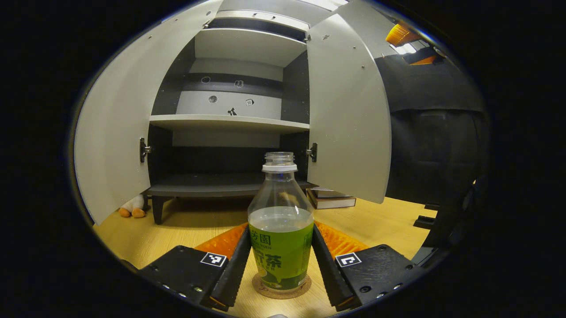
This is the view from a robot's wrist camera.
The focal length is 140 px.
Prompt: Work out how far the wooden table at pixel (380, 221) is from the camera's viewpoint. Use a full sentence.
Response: The camera is separated from the wooden table at pixel (380, 221) by 37.2 centimeters.

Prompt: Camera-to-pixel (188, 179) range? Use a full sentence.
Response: The camera's distance to pixel (188, 179) comes out to 41.1 centimeters.

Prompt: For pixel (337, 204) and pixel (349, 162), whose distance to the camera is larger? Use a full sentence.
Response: Out of pixel (337, 204) and pixel (349, 162), the one further from the camera is pixel (337, 204).

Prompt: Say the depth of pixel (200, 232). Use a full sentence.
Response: Pixel (200, 232) has a depth from the camera of 32.7 centimeters.

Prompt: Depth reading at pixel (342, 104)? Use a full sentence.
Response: Pixel (342, 104) is at a depth of 31.1 centimeters.

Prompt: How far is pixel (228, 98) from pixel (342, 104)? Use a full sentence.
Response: The estimated distance from pixel (342, 104) to pixel (228, 98) is 49.4 centimeters.

